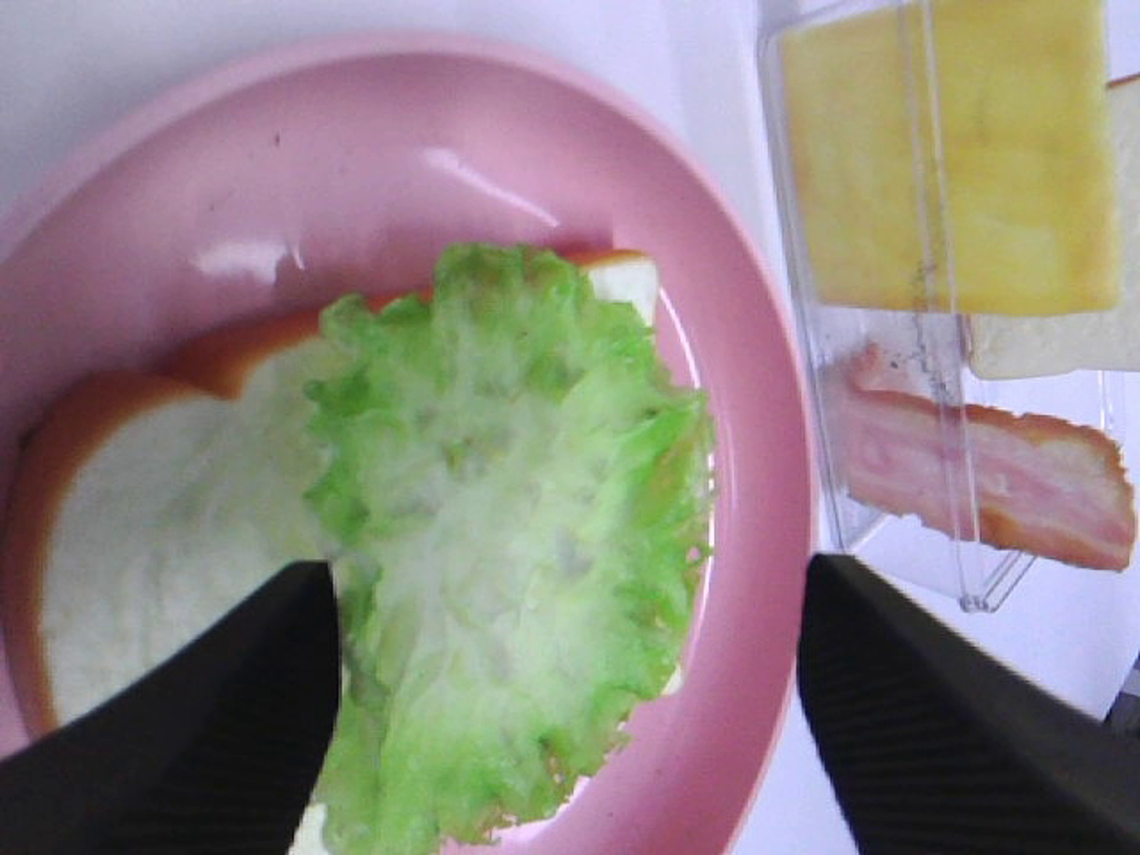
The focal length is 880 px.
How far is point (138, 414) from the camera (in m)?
0.13
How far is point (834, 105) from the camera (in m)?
0.24
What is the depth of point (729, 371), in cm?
22.3
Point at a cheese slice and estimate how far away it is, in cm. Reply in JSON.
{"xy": [975, 177], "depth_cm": 22.1}
